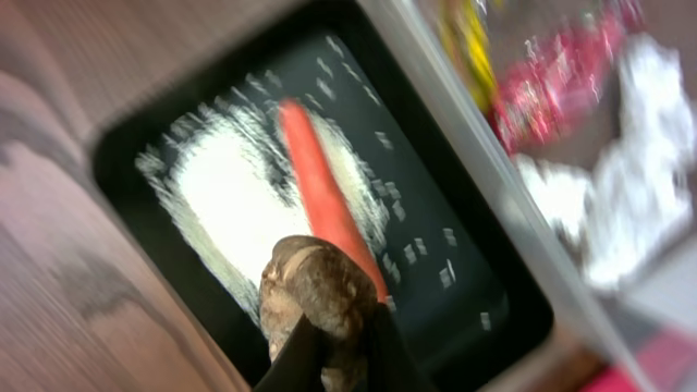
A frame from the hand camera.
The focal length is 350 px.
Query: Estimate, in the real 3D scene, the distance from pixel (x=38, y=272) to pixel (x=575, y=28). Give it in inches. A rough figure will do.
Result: about 16 in
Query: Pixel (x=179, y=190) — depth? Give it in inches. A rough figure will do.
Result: about 10 in
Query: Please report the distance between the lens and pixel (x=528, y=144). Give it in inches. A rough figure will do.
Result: about 10 in
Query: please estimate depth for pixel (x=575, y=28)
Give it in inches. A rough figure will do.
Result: about 9 in
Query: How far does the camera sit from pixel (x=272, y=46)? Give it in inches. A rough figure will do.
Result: about 9 in
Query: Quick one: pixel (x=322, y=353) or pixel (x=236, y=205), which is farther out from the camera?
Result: pixel (x=236, y=205)
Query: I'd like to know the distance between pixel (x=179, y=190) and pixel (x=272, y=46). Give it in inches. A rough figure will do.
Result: about 5 in
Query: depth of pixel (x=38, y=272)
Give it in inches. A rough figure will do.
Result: about 10 in
